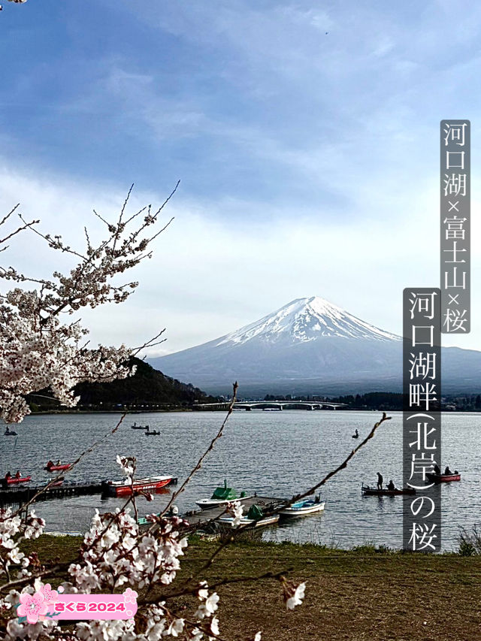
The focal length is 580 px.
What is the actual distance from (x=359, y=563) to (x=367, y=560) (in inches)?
8.9

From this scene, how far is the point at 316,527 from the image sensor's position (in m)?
16.3

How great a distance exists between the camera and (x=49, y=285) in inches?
138

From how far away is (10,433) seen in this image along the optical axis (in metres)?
54.7

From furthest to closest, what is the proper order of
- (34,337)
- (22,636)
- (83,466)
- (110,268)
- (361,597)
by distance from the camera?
(83,466) > (361,597) > (110,268) > (34,337) > (22,636)

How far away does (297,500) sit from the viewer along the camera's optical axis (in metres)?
1.66

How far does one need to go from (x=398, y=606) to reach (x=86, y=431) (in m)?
55.8

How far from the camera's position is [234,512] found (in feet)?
6.48

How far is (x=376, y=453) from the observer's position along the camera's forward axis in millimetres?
43062

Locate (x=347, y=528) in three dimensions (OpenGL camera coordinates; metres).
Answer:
(3.00, -5.82, -16.33)

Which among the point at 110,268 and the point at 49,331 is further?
the point at 110,268

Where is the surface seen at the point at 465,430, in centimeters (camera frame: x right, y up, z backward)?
(2774, -1352, -7194)

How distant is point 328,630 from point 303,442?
150 feet

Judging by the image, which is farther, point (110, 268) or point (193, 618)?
point (193, 618)

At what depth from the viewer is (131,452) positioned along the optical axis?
41.6 m

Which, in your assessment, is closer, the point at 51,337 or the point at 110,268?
the point at 51,337

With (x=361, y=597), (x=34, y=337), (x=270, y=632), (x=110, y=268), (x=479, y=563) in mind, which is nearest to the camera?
(x=34, y=337)

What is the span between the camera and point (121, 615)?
1480mm

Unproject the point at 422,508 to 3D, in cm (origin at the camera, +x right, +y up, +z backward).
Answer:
(679, -703, -2184)

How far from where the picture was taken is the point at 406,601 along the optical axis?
554 cm

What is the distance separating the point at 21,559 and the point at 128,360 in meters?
2.24

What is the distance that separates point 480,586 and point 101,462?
101ft

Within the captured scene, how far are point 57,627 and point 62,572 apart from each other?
333mm
